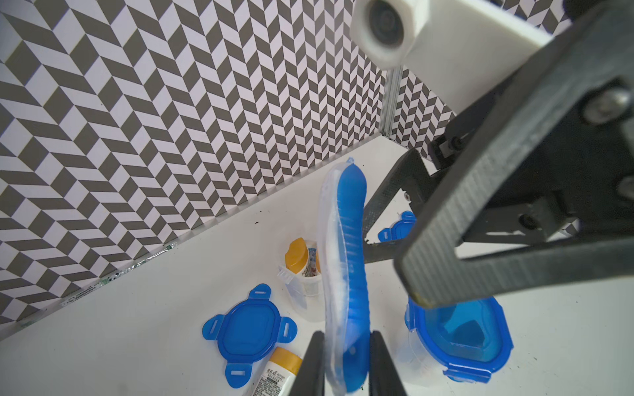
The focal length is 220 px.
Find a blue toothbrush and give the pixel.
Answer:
(346, 274)

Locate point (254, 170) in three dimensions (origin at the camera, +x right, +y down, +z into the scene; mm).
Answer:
(-183, -87, 496)

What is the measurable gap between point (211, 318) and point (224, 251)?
0.12m

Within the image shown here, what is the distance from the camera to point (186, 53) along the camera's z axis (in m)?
0.32

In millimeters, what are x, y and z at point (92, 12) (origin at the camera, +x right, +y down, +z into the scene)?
(-275, -211, 252)

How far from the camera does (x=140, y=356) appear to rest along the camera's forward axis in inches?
11.87

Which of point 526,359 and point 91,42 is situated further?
point 526,359

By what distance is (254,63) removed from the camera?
392mm

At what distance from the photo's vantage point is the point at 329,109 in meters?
0.56

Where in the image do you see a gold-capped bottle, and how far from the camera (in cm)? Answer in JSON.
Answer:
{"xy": [296, 253], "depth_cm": 26.6}

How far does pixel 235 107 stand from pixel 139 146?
160 millimetres

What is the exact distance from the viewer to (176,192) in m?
0.41

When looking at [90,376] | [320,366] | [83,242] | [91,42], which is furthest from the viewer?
[83,242]

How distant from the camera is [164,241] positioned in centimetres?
43.3

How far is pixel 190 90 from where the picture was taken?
34.8 centimetres

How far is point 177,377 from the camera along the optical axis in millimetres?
287

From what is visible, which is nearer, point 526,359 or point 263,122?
point 526,359

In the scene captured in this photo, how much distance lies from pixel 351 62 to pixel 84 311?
67.1 cm

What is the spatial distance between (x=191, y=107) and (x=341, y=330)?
41.8 cm
